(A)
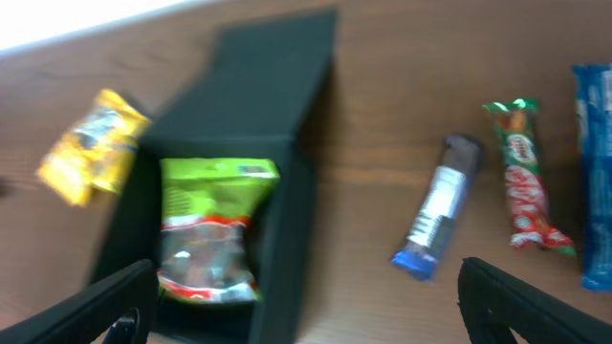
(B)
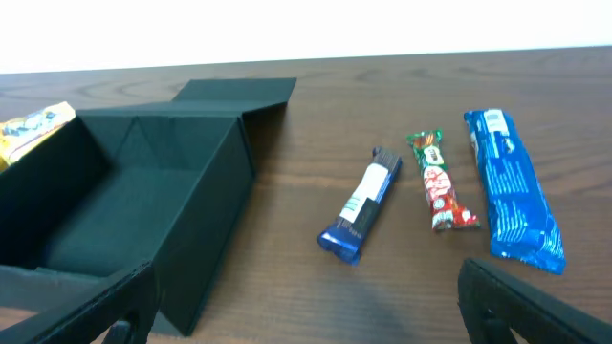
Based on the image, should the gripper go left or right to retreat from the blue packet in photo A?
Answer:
Left.
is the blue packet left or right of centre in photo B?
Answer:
Right.
